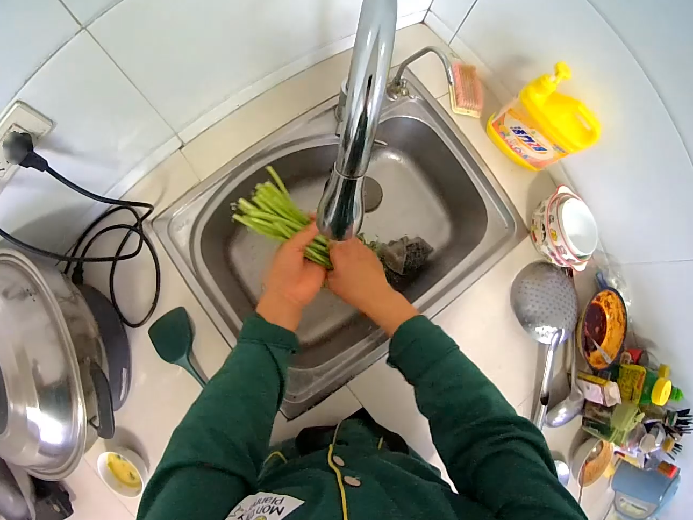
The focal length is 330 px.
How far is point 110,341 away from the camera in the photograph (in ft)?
1.49

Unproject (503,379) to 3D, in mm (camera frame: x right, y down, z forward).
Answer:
(330, 241, 601)

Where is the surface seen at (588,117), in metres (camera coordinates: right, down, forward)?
(0.390, -0.240, 0.392)

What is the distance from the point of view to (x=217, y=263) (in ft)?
2.09

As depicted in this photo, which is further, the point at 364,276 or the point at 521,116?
the point at 521,116

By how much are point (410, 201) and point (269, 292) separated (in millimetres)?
461

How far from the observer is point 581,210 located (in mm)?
505

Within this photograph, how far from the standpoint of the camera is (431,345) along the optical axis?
0.34 meters

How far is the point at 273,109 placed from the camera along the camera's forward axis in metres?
0.53

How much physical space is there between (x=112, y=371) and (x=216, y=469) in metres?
0.34

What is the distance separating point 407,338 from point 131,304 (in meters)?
0.46

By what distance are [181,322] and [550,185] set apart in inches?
29.62

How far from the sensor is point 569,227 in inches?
19.47

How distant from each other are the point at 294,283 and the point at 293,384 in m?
0.23

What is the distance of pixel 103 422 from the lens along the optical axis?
274 mm

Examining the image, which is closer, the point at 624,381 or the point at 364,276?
the point at 364,276

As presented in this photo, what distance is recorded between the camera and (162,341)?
0.47m

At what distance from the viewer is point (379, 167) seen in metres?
0.73

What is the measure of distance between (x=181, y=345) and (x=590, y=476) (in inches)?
38.88

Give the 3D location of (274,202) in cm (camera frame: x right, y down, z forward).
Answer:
(-9.1, -7.4, 41.2)
